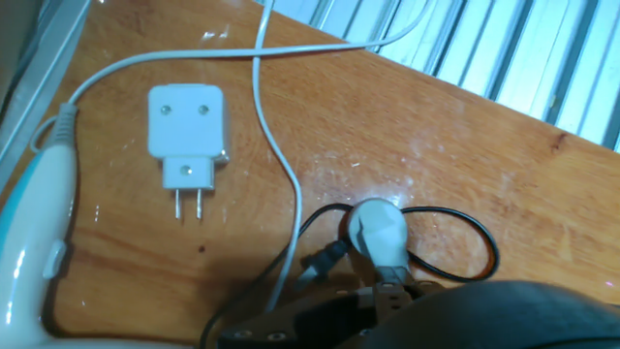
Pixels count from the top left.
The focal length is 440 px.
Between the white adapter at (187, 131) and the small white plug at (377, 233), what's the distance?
126mm

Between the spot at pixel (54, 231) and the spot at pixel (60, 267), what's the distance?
35mm

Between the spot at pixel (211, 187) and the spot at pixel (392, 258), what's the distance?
114mm

